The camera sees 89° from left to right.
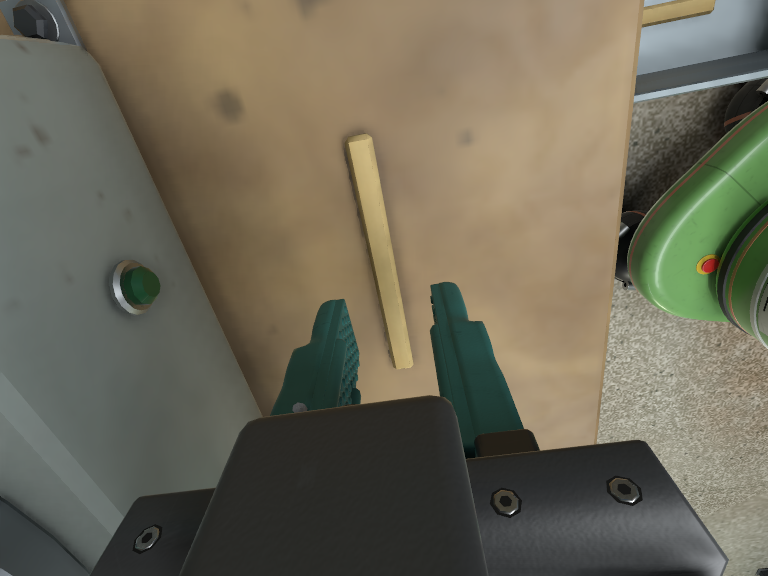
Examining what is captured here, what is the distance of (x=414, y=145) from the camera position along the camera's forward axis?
0.172 m

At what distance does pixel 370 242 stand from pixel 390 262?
14mm

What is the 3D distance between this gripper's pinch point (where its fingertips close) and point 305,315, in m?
0.075

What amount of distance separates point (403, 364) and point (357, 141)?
0.123 m

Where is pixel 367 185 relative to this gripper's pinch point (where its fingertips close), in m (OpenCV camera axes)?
(-0.011, -0.059, 0.017)

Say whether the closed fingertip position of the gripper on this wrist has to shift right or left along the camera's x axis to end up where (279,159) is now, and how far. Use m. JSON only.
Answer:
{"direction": "left", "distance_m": 0.051}

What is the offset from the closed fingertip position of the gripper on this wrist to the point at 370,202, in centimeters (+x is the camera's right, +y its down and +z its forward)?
(-1.0, -5.2, 2.1)

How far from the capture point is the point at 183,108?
0.545ft

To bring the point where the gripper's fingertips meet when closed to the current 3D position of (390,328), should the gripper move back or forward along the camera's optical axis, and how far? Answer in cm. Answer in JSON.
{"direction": "forward", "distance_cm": 5.4}

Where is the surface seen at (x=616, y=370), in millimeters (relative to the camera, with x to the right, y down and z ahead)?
(788, 280, 1320)

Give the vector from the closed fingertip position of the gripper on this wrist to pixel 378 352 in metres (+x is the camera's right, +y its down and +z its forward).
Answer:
(-0.007, 0.025, 0.070)

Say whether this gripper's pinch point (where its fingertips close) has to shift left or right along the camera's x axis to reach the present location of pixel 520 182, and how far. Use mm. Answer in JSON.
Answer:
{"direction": "right", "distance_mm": 59}

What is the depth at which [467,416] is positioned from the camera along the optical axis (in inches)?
3.55

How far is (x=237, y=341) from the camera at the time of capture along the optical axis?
0.736 ft

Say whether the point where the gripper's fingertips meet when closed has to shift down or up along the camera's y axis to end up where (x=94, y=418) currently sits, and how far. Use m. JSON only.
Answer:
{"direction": "down", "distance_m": 0.026}

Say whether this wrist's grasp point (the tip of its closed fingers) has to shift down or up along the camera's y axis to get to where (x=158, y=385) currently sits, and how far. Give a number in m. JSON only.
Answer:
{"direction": "down", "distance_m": 0.024}

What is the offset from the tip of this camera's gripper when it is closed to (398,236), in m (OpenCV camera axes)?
(0.004, -0.039, 0.035)

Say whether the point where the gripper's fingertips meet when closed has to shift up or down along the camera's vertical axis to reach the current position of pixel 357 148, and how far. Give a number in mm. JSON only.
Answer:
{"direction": "up", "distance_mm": 73}

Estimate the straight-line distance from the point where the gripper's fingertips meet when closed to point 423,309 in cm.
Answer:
5.8
